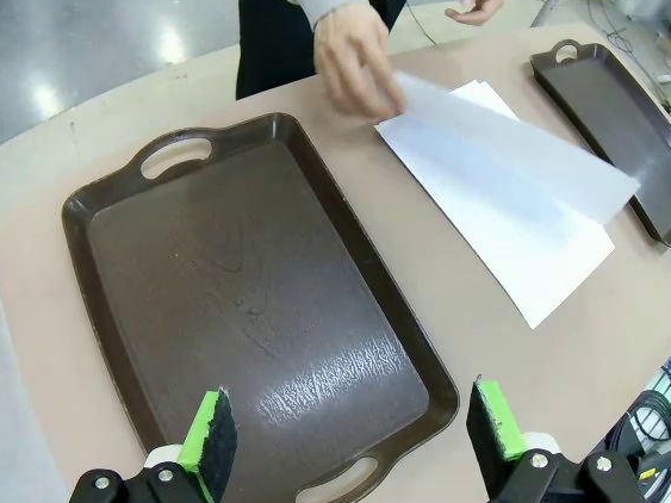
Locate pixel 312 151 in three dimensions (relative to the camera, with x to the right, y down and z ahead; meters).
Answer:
(-0.025, -0.110, 0.467)

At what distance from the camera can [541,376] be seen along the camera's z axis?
1.444 ft

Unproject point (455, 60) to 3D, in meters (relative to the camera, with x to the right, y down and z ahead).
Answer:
(0.188, -0.300, 0.610)

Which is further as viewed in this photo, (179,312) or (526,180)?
(526,180)

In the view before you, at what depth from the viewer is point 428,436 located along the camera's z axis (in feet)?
1.22

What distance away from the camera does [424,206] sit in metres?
0.50

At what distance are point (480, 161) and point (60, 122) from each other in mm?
1661

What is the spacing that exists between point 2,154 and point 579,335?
196.6 cm

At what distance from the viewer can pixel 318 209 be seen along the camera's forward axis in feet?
1.53

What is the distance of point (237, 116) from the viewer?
1.646ft

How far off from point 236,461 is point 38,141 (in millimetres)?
1661

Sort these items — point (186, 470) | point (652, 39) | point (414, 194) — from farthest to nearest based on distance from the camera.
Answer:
point (652, 39) → point (414, 194) → point (186, 470)

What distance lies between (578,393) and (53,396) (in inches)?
23.08

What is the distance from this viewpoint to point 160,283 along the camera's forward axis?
0.41 m

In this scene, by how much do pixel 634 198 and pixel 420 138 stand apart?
353 mm

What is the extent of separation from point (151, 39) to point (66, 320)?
5.799 ft

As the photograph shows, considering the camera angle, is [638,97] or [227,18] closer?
[638,97]

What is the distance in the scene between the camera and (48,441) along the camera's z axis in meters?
0.33

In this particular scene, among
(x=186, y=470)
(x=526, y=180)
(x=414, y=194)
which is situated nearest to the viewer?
(x=186, y=470)

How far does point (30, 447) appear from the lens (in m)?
1.03

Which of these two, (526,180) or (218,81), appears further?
(218,81)

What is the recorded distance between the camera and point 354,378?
405 millimetres

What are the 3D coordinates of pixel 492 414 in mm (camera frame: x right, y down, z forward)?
(43, 45, 107)
